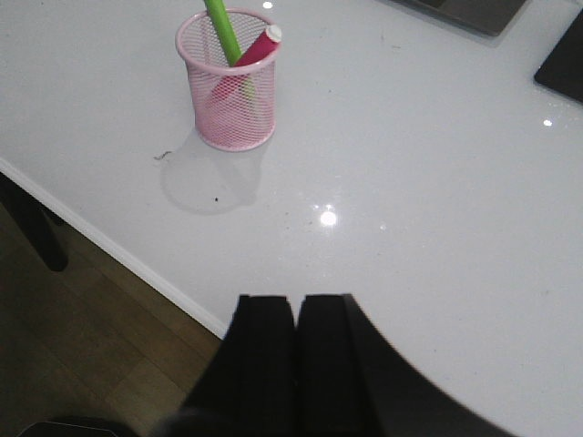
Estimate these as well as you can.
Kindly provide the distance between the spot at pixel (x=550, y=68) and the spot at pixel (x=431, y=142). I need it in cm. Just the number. 19.8
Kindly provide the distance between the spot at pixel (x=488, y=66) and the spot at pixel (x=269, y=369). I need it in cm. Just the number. 54.0
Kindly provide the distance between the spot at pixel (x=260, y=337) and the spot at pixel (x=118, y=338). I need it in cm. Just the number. 116.6
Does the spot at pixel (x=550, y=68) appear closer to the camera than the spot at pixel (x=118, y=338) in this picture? Yes.
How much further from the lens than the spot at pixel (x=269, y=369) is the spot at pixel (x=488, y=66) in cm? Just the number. 44.5
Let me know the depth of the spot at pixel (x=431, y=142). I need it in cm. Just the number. 45.6
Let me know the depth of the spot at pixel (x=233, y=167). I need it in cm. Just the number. 42.9
